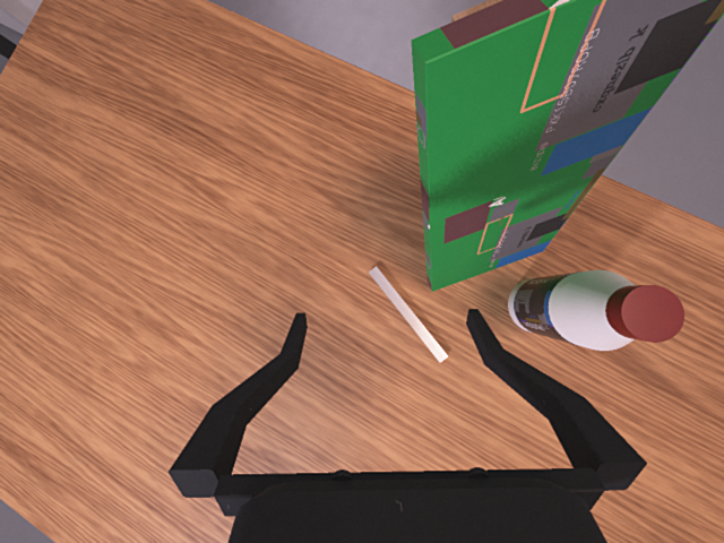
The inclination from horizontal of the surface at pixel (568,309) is 64 degrees.
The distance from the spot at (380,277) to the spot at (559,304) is 15.5 centimetres.
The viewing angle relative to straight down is 8 degrees.
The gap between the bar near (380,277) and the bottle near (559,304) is 7.1 centimetres.
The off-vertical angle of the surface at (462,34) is 72 degrees.
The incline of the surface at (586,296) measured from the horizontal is 64 degrees.
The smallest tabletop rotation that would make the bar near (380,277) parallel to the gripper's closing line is 53 degrees.
